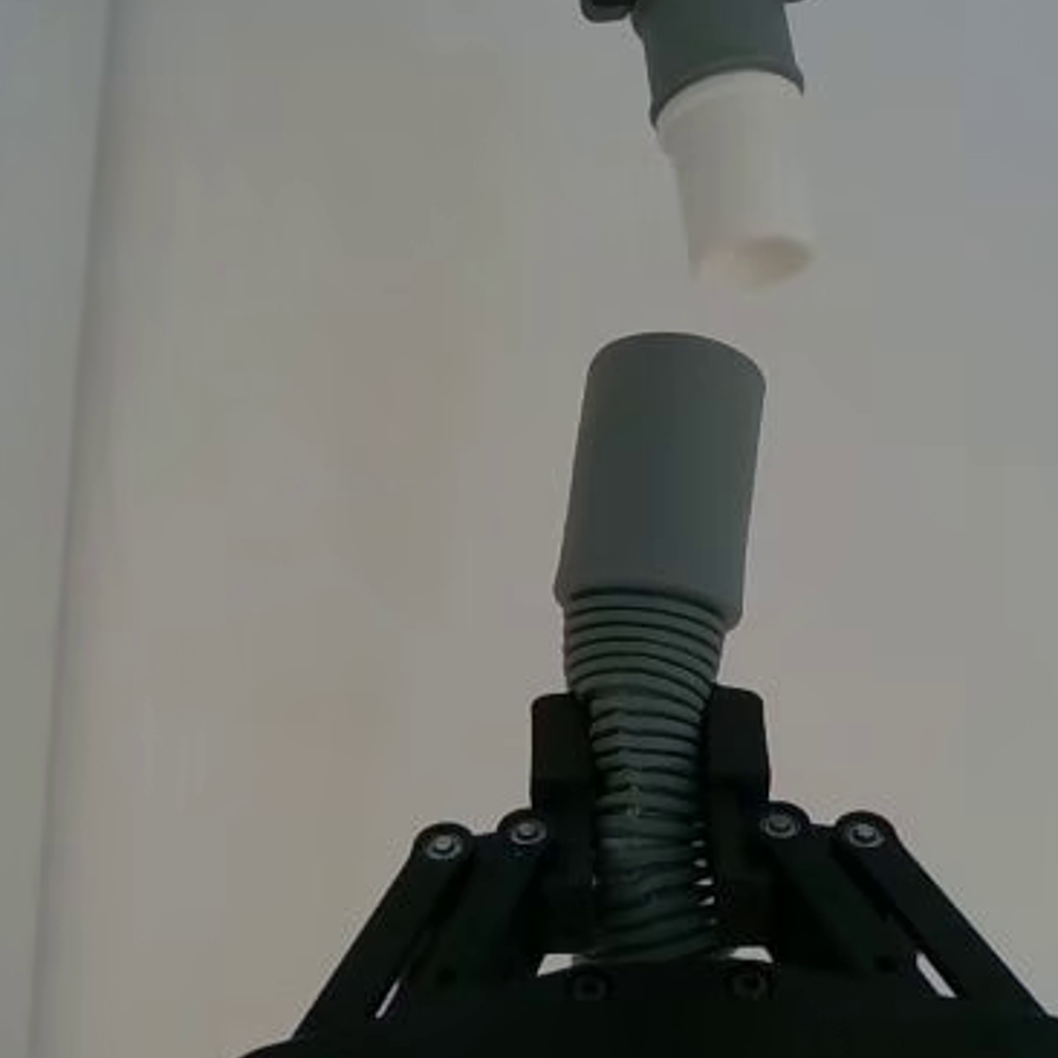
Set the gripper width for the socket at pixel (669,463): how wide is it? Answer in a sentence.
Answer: I'd put it at 2.6 cm.
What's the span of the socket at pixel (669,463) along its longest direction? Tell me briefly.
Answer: 3.8 cm end to end.
